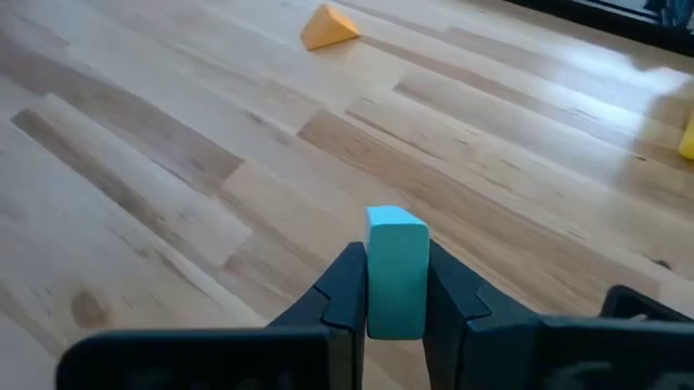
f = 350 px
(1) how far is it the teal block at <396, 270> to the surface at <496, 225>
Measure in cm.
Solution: Around 20.0cm.
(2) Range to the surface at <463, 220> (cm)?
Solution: Around 26.5cm.
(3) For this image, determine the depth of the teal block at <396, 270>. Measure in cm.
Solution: Around 8.5cm.
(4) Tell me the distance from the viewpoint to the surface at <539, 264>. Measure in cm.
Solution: Around 24.5cm.
